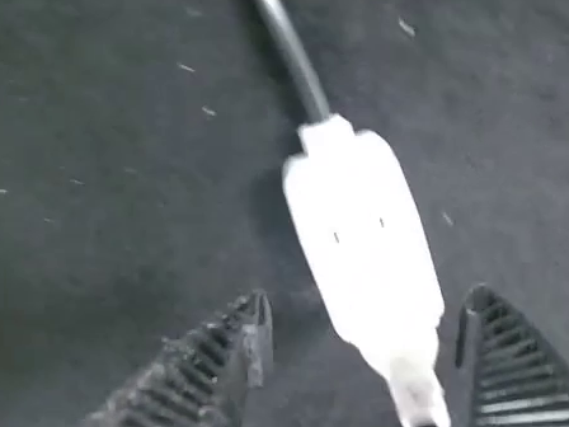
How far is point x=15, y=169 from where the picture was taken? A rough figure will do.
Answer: Roughly 15 cm from the viewpoint.
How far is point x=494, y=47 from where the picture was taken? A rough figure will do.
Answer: Roughly 15 cm from the viewpoint.
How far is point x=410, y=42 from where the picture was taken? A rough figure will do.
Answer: Roughly 15 cm from the viewpoint.
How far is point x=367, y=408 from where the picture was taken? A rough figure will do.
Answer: Roughly 19 cm from the viewpoint.
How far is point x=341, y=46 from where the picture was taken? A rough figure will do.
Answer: Roughly 15 cm from the viewpoint.
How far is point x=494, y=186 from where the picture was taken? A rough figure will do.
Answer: Roughly 17 cm from the viewpoint.
